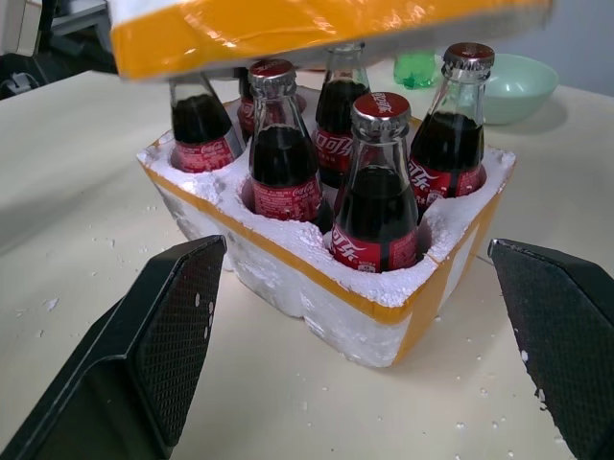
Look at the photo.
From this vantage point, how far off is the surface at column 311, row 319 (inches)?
about 10.4 in
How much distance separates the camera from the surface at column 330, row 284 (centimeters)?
about 20.9 cm
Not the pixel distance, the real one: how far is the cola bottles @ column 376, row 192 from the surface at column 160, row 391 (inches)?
about 5.8 in
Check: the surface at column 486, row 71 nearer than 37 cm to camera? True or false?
true
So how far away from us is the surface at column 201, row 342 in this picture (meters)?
about 0.082 m
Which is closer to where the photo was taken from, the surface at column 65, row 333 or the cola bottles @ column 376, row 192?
the cola bottles @ column 376, row 192
